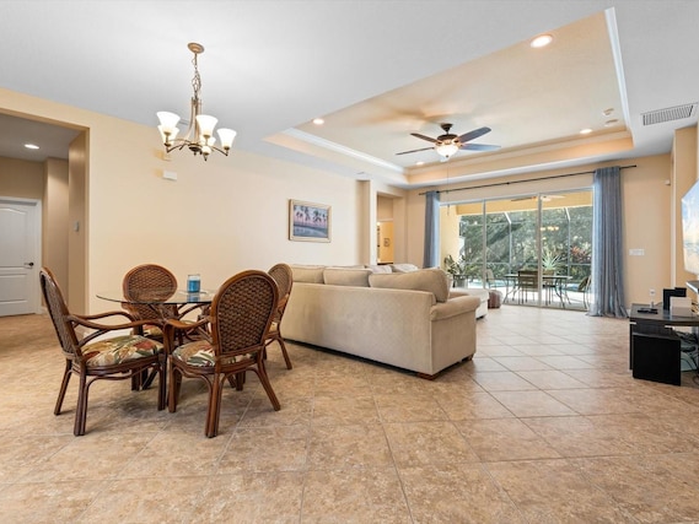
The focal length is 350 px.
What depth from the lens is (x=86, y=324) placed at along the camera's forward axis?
6.80ft

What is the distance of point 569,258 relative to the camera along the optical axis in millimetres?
6818

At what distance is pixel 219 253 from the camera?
5.16m

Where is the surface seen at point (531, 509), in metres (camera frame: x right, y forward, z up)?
(0.74, 1.40, -1.01)

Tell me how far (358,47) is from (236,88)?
1405 millimetres

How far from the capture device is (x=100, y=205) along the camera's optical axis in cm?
402

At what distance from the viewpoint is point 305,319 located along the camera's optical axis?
3.89m

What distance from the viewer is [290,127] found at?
14.6ft

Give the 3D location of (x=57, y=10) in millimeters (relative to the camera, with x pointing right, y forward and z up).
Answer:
(-1958, 2352, 1689)

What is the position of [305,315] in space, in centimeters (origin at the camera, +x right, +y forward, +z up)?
(-49, 389, -60)

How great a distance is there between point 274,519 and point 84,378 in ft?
4.86

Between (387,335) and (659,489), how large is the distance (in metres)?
1.94

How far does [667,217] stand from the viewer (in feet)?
18.1

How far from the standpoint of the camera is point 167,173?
4.57 metres

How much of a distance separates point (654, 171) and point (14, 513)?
7.97m

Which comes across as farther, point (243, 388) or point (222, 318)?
point (243, 388)

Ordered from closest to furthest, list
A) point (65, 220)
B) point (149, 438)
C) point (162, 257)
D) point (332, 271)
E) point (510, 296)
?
point (149, 438), point (332, 271), point (162, 257), point (65, 220), point (510, 296)

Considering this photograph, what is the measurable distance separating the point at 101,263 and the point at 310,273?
94.8 inches

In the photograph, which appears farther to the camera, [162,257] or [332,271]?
[162,257]

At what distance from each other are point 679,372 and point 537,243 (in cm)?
466

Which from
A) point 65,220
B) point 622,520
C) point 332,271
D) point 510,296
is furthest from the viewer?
point 510,296

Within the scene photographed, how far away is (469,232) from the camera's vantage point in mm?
8010

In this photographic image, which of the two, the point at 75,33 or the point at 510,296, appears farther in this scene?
the point at 510,296
